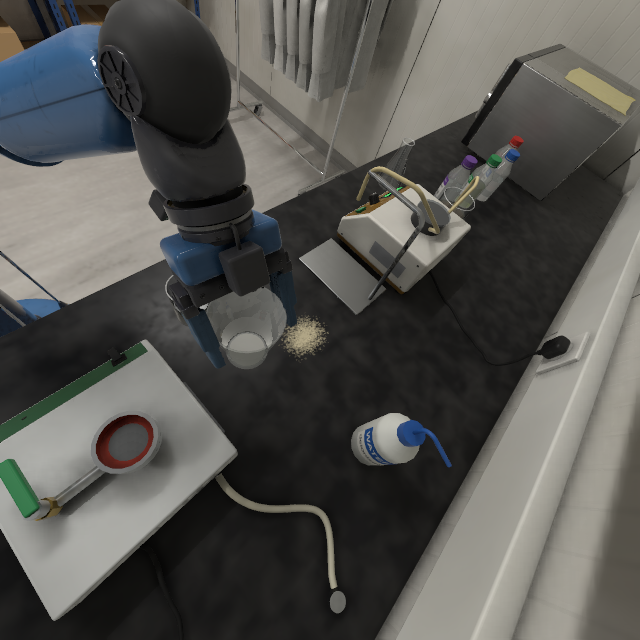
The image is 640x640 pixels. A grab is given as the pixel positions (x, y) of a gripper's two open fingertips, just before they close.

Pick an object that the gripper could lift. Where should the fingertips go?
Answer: [[116, 480], [154, 410]]

